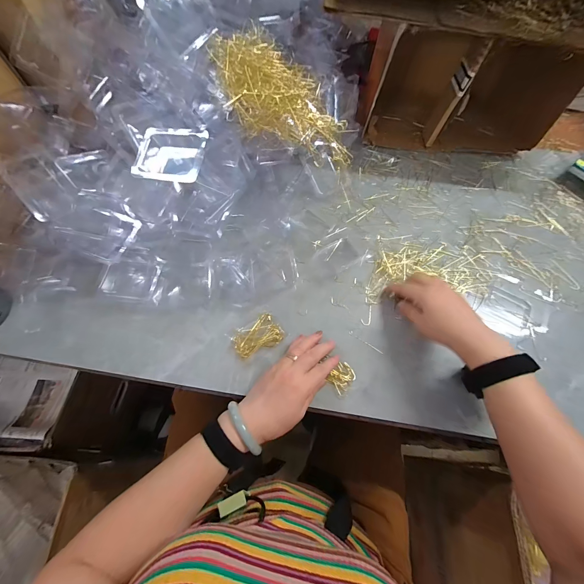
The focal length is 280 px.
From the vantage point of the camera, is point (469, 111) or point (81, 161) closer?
point (81, 161)

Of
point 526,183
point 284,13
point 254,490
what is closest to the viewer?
point 254,490

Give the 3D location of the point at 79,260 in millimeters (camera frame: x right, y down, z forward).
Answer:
(-344, -51, 455)

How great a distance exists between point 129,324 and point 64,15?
1.530 ft

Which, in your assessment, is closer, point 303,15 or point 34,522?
point 303,15

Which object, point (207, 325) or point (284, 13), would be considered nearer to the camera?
point (207, 325)

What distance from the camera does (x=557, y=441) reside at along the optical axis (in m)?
0.255

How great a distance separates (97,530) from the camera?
277 mm

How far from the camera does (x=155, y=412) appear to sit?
3.404 ft

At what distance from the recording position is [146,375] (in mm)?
386

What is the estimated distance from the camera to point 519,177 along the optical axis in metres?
0.596

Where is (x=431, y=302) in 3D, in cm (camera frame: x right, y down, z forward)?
(17.7, 1.4, 35.6)

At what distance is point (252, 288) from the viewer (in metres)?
0.453

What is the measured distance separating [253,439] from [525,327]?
17.23 inches

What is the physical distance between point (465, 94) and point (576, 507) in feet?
2.031

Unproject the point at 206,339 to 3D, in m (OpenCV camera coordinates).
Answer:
(-0.127, 0.070, 0.417)

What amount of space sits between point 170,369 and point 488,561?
577mm

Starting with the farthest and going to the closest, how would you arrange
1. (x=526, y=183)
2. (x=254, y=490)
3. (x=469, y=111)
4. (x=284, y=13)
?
(x=469, y=111), (x=526, y=183), (x=284, y=13), (x=254, y=490)

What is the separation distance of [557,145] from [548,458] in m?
0.764

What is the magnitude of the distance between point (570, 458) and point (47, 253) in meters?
0.673

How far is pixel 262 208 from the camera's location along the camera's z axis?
1.682 ft

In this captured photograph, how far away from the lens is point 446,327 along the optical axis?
0.337 meters

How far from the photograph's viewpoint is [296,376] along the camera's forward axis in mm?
344
